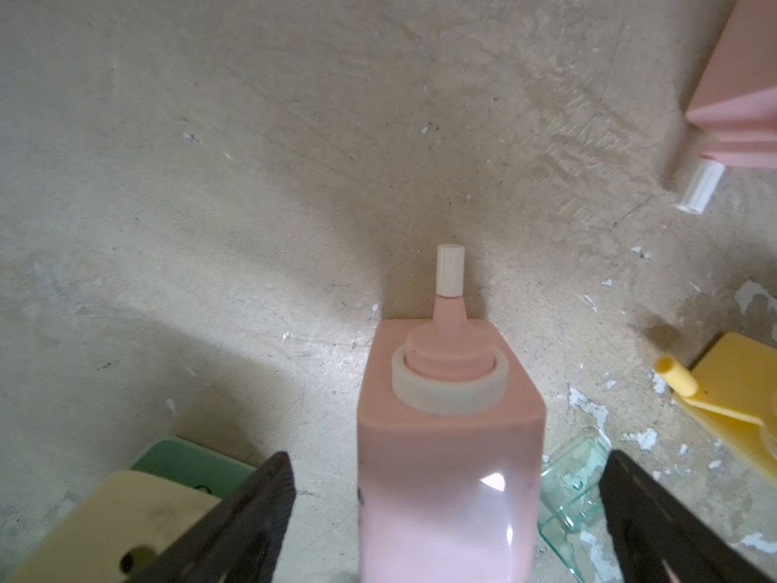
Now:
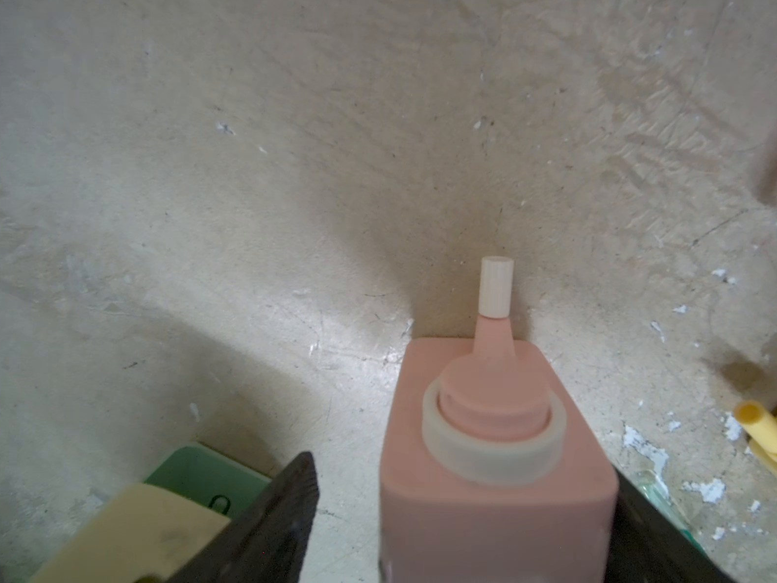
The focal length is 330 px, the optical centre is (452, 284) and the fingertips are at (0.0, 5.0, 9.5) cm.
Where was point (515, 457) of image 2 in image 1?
[468, 392]
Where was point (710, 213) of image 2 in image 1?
[625, 199]
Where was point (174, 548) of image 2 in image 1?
[163, 522]
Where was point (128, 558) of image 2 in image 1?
[117, 535]
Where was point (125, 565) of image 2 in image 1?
[118, 538]
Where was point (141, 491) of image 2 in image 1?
[124, 476]
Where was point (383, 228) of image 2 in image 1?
[345, 223]
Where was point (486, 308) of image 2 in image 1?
[442, 289]
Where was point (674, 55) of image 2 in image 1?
[585, 69]
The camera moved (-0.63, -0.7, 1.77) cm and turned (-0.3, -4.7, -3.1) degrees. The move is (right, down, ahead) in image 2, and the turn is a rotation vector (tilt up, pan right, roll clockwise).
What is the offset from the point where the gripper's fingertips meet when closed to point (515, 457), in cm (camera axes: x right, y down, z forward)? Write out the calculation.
Same point in image 1: (468, 392)
Lens distortion: small
Corrected for the turn = (468, 392) rotated by (0.3, 4.7, 3.1) degrees = (489, 392)
Parallax in y = 392 - 457 = -65 px
Pixels from centre = 392 - 284 = 108 px
Depth = (focal length * move down - pixels from centre * move ahead) / parallax = (330 * (-0.7) - 108 * 1.77) / (-65) = (-231 - 191.16) / (-65) = -422.16 / (-65) = 6.5 cm
Right of the camera ~ 1.3 cm
Down from the camera ~ 3.2 cm
From the fingertips = (right, down, depth) - fingertips = (1.3, 3.2, 6.5) - (0.0, 5.0, 9.5) = (1.3, -1.8, -3.0) cm
Is that point where the fingertips would close? no
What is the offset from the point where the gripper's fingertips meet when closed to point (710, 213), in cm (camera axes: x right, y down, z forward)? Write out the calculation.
Same point in image 1: (625, 199)
Lens distortion: small
Corrected for the turn = (625, 199) rotated by (0.3, 4.7, 3.1) degrees = (666, 204)
Parallax in x = 666 - 710 = -44 px
Pixels from centre = 666 - 452 = 214 px
Depth = (focal length * move right - pixels from centre * move ahead) / parallax = (330 * (-0.63) - 214 * 1.77) / (-44) = (-207.9 - 378.78) / (-44) = -586.68 / (-44) = 13.3 cm
Right of the camera ~ 10.5 cm
Down from the camera ~ -2.7 cm
From the fingertips = (right, down, depth) - fingertips = (10.5, -2.7, 13.3) - (0.0, 5.0, 9.5) = (10.5, -7.7, 3.8) cm
Is that point where the fingertips would close? no
